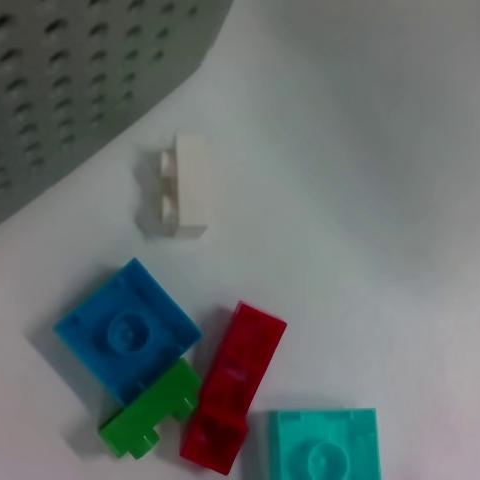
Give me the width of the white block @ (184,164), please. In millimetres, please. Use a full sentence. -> For the white block @ (184,164), the width is 16 millimetres.
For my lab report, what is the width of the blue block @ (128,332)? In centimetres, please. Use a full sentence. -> The physical width of the blue block @ (128,332) comes out to 3.1 centimetres.
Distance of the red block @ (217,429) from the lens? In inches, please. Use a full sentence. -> The red block @ (217,429) appears at a camera distance of 7.0 inches.
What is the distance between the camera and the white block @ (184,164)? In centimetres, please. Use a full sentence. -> The camera is separated from the white block @ (184,164) by 19.2 centimetres.
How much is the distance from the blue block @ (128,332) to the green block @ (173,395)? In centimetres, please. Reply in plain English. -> Straight-line distance, the blue block @ (128,332) to the green block @ (173,395): 2.3 centimetres.
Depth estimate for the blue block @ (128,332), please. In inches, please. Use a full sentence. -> From the viewpoint of this photo, the blue block @ (128,332) is 7.2 inches away.
